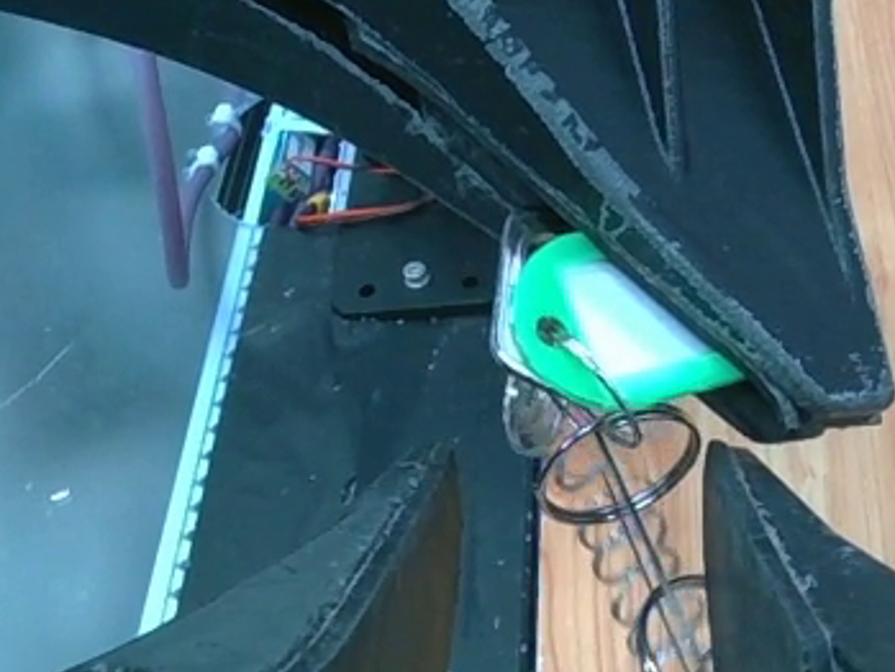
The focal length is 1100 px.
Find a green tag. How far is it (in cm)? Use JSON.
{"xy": [660, 365], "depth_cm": 13.4}
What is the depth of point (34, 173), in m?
0.499
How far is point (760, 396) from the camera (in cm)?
13.6
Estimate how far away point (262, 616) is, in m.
0.089
